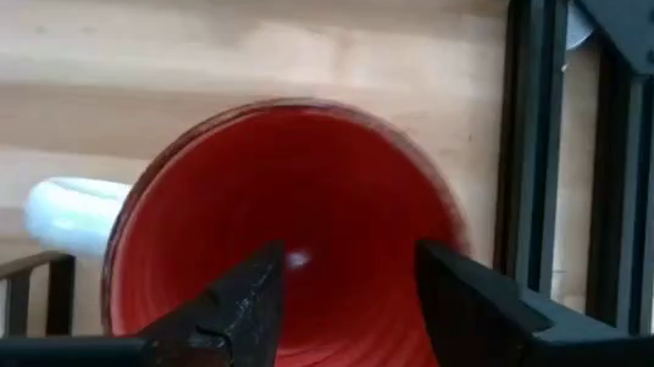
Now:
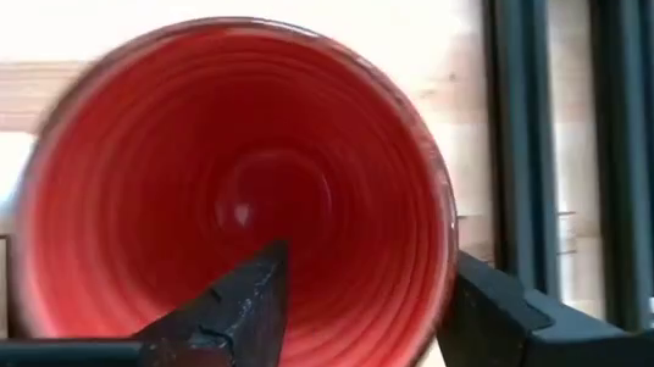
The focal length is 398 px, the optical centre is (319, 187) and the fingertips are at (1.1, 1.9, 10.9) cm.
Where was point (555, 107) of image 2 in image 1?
[560, 174]
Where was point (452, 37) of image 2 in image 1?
[472, 101]
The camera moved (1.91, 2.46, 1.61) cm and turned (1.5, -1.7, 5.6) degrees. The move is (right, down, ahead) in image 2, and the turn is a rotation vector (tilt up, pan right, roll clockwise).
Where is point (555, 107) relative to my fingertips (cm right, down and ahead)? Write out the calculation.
In image 1: (560, 174)
Lens distortion: small
Without the rotation = (560, 174) rotated by (-1.5, 1.7, -5.6) degrees = (574, 160)
Disparity in y = 160 - 107 = 53 px
Pixels from centre = 160 - 187 = -27 px
Depth = (focal length * move down - pixels from centre * move ahead) / disparity = (398 * 2.46 - (-27) * 1.61) / 53 = (979.08 - (-43.47)) / 53 = 1022.55 / 53 = 19.3 cm
Right of the camera = (x - centre x) * depth / focal length = (555 - 319) * 19.3 / 398 = 11.4 cm
Down from the camera = (y - centre y) * depth / focal length = (107 - 187) * 19.3 / 398 = -3.9 cm
Offset = (right, down, depth) - fingertips = (11.4, -3.9, 19.3) - (1.1, 1.9, 10.9) = (10.3, -5.8, 8.4) cm
Would the fingertips close on that exact spot? no
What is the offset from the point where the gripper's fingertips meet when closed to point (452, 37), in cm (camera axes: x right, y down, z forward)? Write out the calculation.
In image 1: (472, 101)
Lens distortion: small
Without the rotation = (472, 101) rotated by (-1.5, 1.7, -5.6) degrees = (476, 96)
Disparity in y = 96 - 37 = 59 px
Pixels from centre = 96 - 187 = -91 px
Depth = (focal length * move down - pixels from centre * move ahead) / disparity = (398 * 2.46 - (-91) * 1.61) / 59 = (979.08 - (-146.51)) / 59 = 1125.59 / 59 = 19.1 cm
Right of the camera = (x - centre x) * depth / focal length = (452 - 319) * 19.1 / 398 = 6.4 cm
Down from the camera = (y - centre y) * depth / focal length = (37 - 187) * 19.1 / 398 = -7.2 cm
Offset = (right, down, depth) - fingertips = (6.4, -7.2, 19.1) - (1.1, 1.9, 10.9) = (5.3, -9.1, 8.2) cm
Would the fingertips close on that exact spot? no
